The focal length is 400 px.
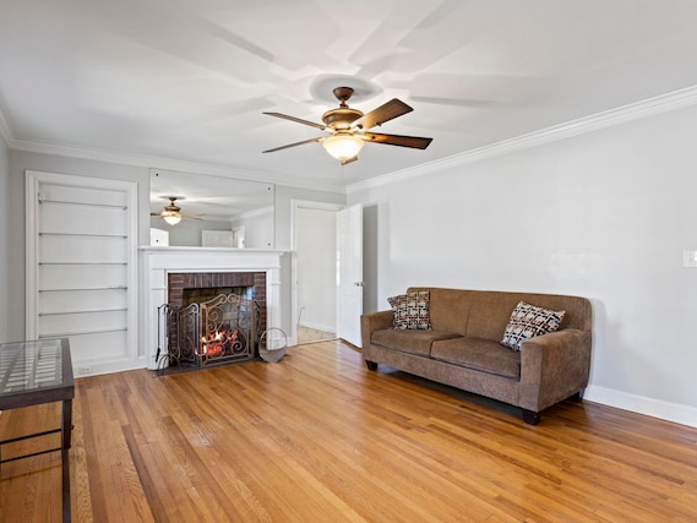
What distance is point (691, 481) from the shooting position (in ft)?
7.55

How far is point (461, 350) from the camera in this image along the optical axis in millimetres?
3572

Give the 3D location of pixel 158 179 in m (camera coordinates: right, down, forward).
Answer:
(-2.21, -0.96, 4.61)

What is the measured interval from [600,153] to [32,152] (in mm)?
5365

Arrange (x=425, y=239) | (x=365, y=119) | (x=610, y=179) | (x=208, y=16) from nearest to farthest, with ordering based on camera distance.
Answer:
(x=208, y=16) < (x=365, y=119) < (x=610, y=179) < (x=425, y=239)

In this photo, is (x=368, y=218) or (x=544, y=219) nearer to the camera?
(x=544, y=219)

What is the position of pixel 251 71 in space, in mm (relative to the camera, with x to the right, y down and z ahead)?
(-621, -1213, 2551)

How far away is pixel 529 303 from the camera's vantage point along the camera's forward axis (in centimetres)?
385

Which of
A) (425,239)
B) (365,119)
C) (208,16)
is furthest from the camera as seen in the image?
(425,239)

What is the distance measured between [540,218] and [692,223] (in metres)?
1.14

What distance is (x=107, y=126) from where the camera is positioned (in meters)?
3.52

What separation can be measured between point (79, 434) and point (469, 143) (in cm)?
424

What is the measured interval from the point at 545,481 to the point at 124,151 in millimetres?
4731

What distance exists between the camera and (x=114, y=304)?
4424mm

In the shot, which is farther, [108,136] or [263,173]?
[263,173]

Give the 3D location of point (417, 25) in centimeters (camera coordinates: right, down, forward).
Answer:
(35, -123, 210)

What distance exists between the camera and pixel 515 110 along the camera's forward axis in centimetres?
331

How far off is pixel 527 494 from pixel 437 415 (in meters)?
1.10

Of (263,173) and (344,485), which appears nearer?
(344,485)

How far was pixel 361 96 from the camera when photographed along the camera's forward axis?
9.68 ft

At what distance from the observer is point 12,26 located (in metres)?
2.04

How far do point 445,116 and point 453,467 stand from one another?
2639mm

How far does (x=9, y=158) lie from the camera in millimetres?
3794
